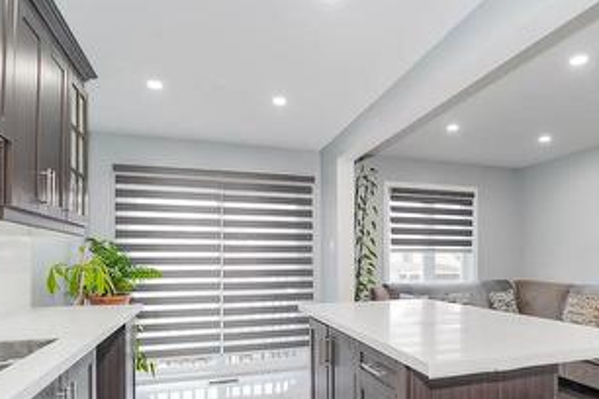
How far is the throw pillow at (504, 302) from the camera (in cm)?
521.1
